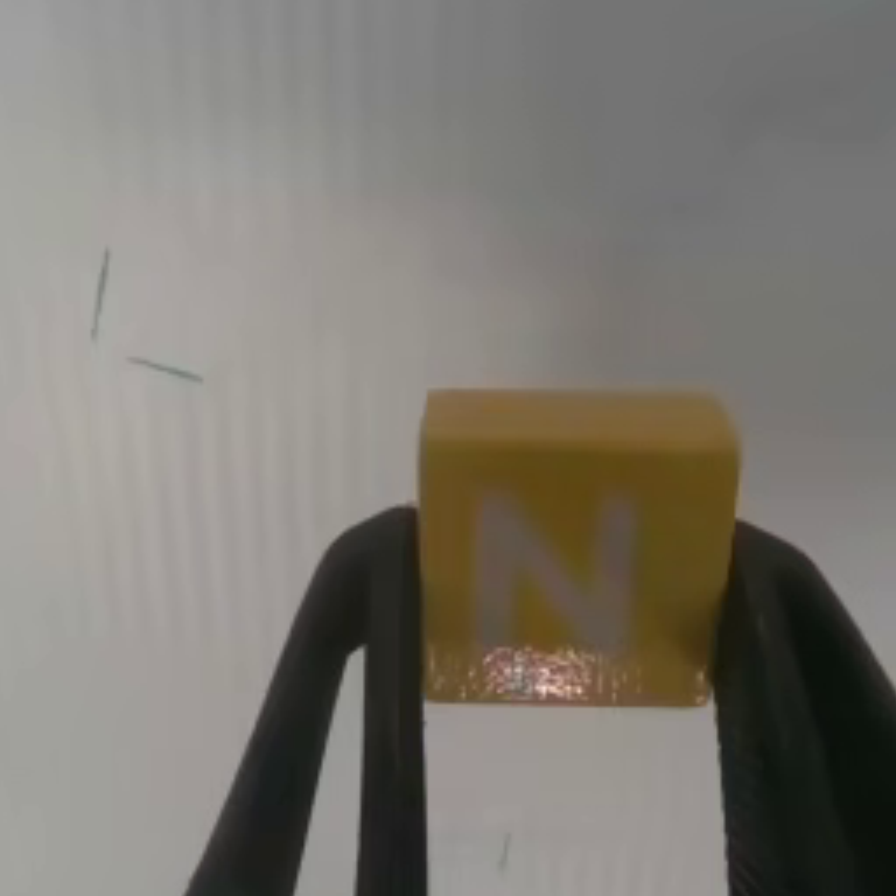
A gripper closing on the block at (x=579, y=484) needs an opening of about 3.0 centimetres.
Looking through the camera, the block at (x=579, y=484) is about 10.8 centimetres away.
